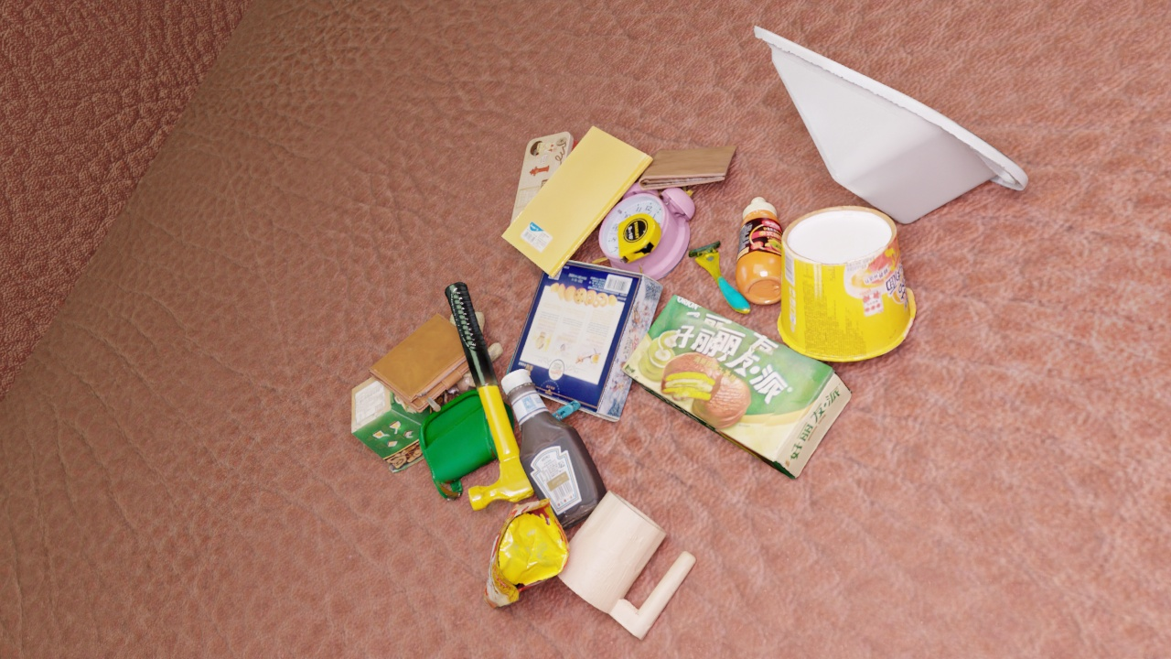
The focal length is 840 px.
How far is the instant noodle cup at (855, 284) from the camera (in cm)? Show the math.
Edge pixels: (846, 205), (846, 362)
True size ≈ 15.8 cm
Size in the image = 362 − 205 = 157 px
Depth = focal length × true size ÷ size in the image = 840 × 15.8 ÷ 157 = 84.5 cm
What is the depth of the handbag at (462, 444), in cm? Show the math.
Edge pixels: (430, 413), (460, 495)
True size ≈ 11.7 cm
Size in the image = √((460 − 430)² + (495 − 413)²) = 87 px
Depth = focal length × true size ÷ size in the image = 840 × 11.7 ÷ 87 = 113.0 cm
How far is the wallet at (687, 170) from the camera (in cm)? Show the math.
Edge pixels: (644, 171), (729, 165)
True size ≈ 11.3 cm
Size in the image = √((729 − 644)² + (171 − 165)²) = 85 px
Depth = focal length × true size ÷ size in the image = 840 × 11.3 ÷ 85 = 111.7 cm
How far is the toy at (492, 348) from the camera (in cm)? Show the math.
Edge pixels: (475, 312), (474, 387)
True size ≈ 11.0 cm
Size in the image = √((475 − 474)² + (387 − 312)²) = 75 px
Depth = focal length × true size ÷ size in the image = 840 × 11.0 ÷ 75 = 123.2 cm
